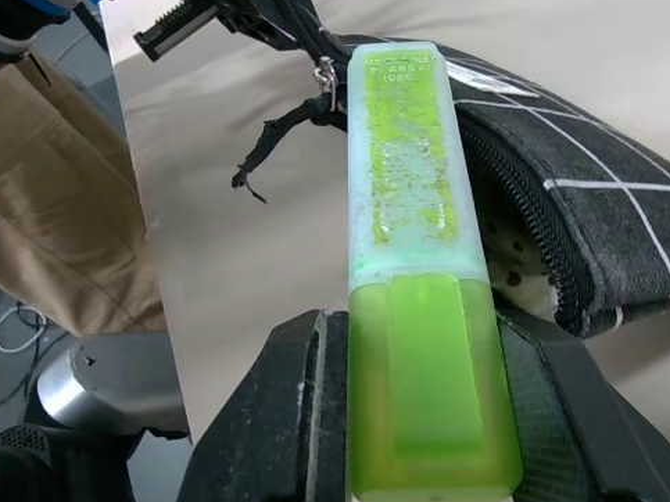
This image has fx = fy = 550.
Of the surface at (53, 114) and the surface at (215, 445), which lies nearer to the camera?
A) the surface at (53, 114)
B) the surface at (215, 445)
Answer:
B
Which is closer to where the photo was taken from, the surface at (364, 266) or the surface at (205, 405)?
A) the surface at (205, 405)
B) the surface at (364, 266)
Answer:
B
Depth reading at the surface at (629, 207)?
A) 0.150 m
B) 0.079 m
C) 0.285 m
Answer:
A
Tell me by how much the surface at (353, 14) is farther from the camera than the surface at (475, 398).
A) 0.210 m
B) 0.321 m
Answer:
B
How far from the surface at (475, 398) is the surface at (53, 114)?
A) 0.829 m
B) 0.177 m
C) 0.297 m
D) 0.496 m
Answer:
A
